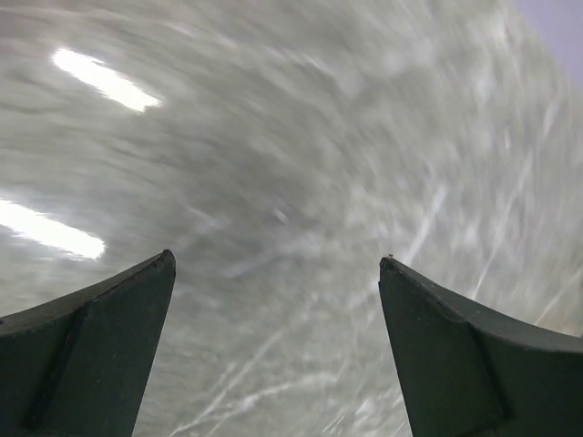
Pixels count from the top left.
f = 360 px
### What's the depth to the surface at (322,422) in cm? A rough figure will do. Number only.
37

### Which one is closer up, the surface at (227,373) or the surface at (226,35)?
surface at (226,35)

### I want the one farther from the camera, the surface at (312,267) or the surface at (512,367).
surface at (312,267)

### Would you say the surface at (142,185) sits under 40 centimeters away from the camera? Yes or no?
yes

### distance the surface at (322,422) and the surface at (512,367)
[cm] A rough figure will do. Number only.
36

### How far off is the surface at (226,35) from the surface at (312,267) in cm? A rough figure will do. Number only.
20

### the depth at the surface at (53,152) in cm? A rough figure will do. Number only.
23

